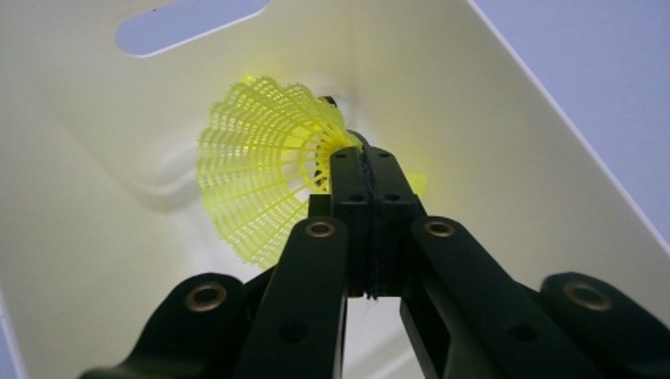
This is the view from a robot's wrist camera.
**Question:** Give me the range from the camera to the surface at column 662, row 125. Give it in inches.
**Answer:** 12.1 in

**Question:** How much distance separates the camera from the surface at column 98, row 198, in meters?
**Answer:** 0.183 m

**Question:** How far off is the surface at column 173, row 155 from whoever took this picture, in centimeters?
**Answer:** 25.0 cm

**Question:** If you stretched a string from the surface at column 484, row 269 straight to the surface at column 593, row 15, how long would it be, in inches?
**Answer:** 15.9 in

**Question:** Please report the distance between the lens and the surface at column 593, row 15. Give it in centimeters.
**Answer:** 33.8 cm

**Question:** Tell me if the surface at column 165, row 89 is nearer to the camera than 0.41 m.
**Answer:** Yes

